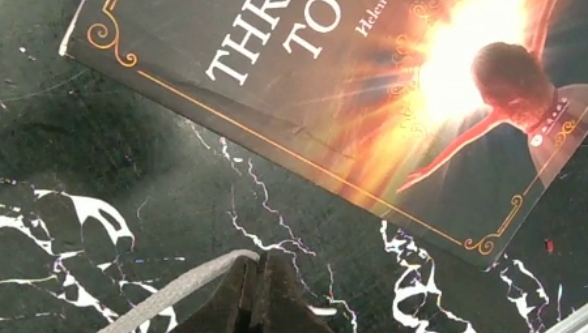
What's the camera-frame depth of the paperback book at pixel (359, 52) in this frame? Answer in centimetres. It's roughly 20.9 cm from the lens.
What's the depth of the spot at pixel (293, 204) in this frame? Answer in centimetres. It's roughly 23.2 cm from the lens.
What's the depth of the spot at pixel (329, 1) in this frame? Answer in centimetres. It's roughly 19.9 cm from the lens.
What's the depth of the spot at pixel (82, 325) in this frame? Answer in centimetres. It's roughly 21.6 cm from the lens.
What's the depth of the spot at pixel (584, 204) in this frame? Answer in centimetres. It's roughly 29.2 cm from the lens.
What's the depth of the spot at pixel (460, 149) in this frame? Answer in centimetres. It's roughly 24.0 cm from the lens.
